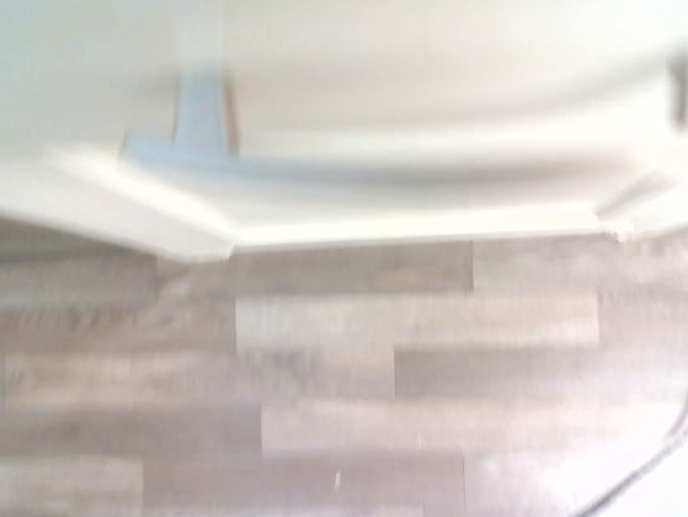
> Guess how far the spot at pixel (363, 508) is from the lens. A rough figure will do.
92 cm.
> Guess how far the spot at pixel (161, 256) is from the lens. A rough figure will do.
95 cm.
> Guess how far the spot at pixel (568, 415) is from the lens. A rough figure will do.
91 cm.
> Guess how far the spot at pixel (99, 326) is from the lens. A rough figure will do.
95 cm.
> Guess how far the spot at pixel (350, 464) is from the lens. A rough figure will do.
92 cm.
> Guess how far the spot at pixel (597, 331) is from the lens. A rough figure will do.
91 cm.
